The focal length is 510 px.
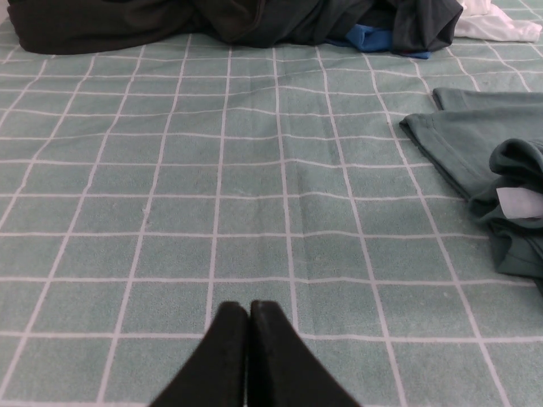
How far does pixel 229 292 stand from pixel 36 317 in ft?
0.348

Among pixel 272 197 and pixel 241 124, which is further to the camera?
pixel 241 124

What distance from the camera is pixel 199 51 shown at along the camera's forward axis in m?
0.558

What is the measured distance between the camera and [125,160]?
0.389 m

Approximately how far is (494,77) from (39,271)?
17.69 inches

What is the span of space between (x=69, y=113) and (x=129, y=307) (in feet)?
0.783

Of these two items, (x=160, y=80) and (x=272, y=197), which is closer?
(x=272, y=197)

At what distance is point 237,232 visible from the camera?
331mm

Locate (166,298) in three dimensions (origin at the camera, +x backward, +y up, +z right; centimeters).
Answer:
(-28.5, -5.4, -6.0)

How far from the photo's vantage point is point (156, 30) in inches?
22.21

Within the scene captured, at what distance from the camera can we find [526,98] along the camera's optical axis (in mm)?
479

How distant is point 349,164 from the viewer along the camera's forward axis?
0.395 metres

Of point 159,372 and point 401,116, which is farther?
point 401,116

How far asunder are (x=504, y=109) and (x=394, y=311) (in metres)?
0.253

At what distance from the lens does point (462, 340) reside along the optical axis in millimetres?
272

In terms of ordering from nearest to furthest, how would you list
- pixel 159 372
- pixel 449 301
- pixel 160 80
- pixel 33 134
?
pixel 159 372 → pixel 449 301 → pixel 33 134 → pixel 160 80

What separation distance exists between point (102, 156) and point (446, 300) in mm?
267

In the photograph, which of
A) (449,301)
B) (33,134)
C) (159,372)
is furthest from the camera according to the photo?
(33,134)

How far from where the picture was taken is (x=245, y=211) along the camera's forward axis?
1.142ft

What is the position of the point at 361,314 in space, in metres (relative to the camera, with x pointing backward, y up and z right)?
(-0.282, -0.061, 0.049)

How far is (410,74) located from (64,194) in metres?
0.352

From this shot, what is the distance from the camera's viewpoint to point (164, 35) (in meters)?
0.574

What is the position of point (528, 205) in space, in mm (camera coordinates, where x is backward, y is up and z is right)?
(-286, -1, 138)
